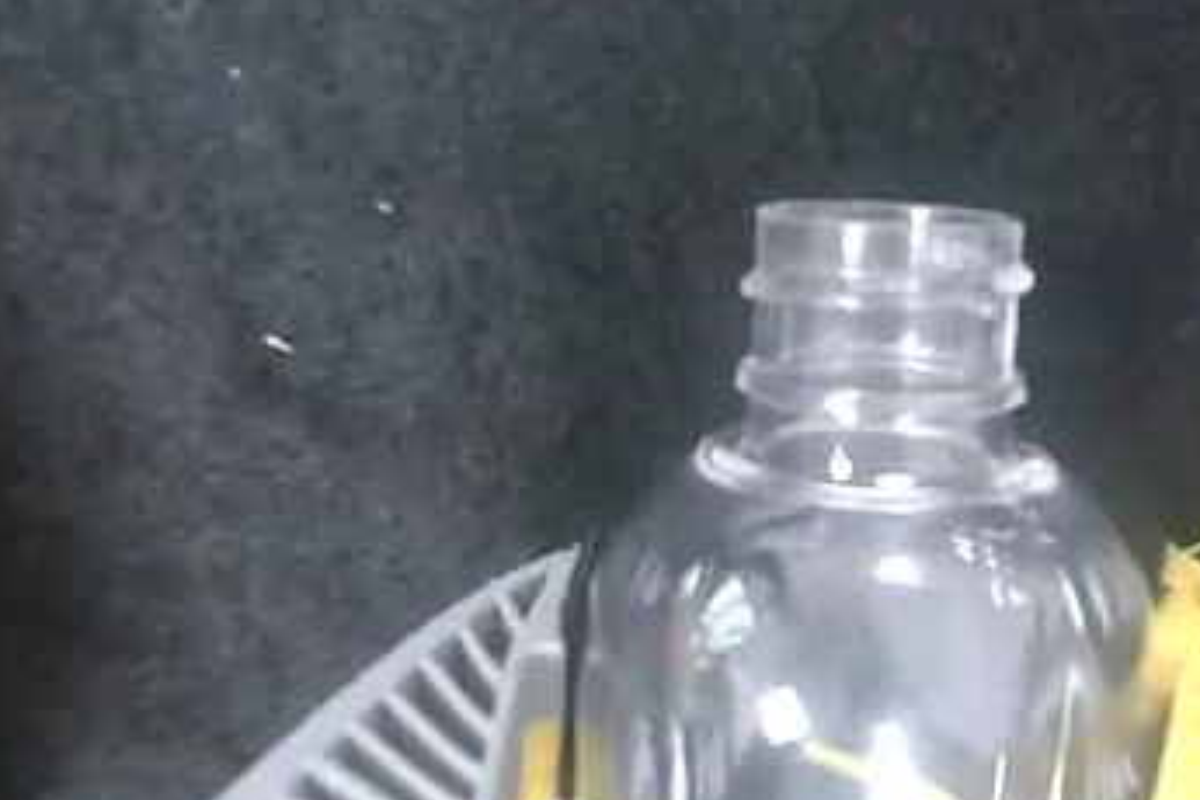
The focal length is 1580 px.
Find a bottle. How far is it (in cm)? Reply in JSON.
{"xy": [857, 666], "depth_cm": 10.2}
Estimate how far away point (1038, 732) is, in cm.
10.3
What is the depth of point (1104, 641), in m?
0.11
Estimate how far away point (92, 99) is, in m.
0.13
